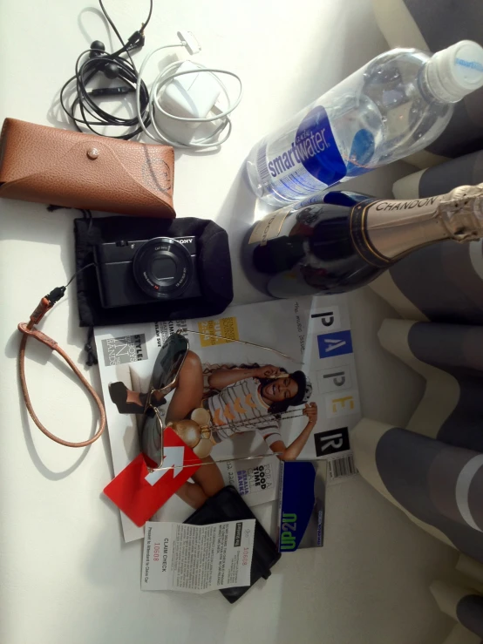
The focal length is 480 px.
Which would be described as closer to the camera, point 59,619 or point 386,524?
point 59,619

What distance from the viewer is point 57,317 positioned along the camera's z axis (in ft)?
2.11

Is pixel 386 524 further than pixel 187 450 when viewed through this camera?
Yes

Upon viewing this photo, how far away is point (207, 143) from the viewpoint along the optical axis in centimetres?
71

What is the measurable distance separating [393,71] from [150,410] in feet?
1.71

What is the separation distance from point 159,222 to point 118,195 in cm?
7

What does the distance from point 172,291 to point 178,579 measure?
403 mm

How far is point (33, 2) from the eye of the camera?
0.64 m

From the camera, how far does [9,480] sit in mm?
620

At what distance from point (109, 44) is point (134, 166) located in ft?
0.64

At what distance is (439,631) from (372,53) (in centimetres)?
98

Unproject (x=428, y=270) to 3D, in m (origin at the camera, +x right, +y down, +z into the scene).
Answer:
(0.26, -0.07, 0.68)

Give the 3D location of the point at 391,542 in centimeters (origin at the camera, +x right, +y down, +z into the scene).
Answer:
(25, 37, 81)

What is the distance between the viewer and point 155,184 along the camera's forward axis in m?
0.64

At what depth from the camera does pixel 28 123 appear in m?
0.58

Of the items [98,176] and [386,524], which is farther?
[386,524]

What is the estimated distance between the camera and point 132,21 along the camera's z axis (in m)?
0.68

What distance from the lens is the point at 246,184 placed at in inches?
28.9

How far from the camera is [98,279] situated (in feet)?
2.07

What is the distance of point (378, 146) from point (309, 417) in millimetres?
401

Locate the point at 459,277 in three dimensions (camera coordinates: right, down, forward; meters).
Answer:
(0.28, -0.06, 0.63)
